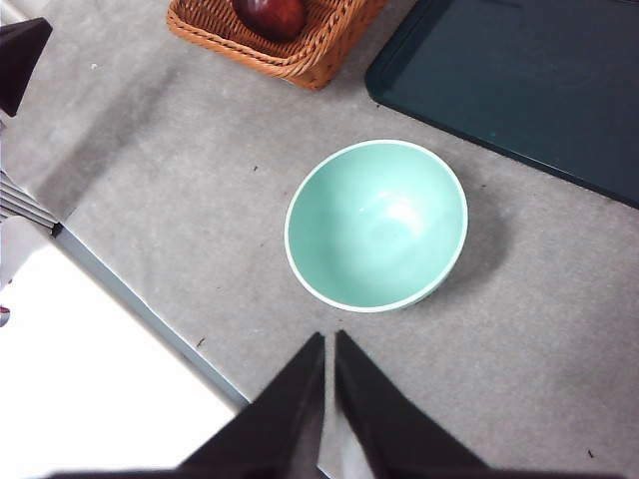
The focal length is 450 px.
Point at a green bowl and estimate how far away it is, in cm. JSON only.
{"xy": [376, 225], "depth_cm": 34.5}
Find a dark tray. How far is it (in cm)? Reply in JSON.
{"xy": [519, 80], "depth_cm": 34.9}
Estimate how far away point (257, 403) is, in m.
0.09
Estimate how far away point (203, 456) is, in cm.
7.0
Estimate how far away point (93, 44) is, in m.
0.57
